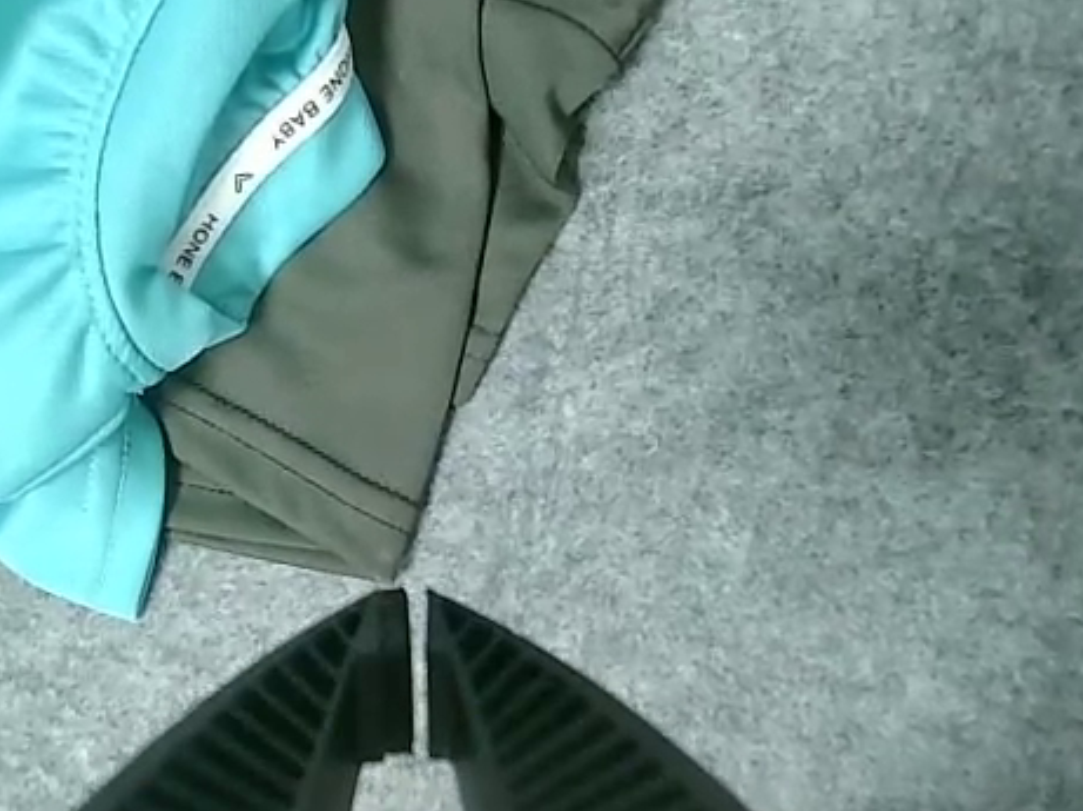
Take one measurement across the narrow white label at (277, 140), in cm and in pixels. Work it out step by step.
Physical span ≈ 6.0 cm
Opposite edges: (167, 271), (352, 52)
Apparent span = √((352 − 167)² + (271 − 52)²) = 287 px
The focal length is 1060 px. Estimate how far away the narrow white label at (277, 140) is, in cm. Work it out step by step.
Distance = focal length × physical span / apparent span = 1060 × 6.0 / 287 = 22.2 cm
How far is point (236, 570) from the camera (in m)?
0.256
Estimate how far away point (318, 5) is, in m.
0.214
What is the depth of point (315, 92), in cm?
22.0
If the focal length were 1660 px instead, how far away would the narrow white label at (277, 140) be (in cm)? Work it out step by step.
Distance = focal length × physical span / apparent span = 1660 × 6.0 / 287 = 34.7 cm
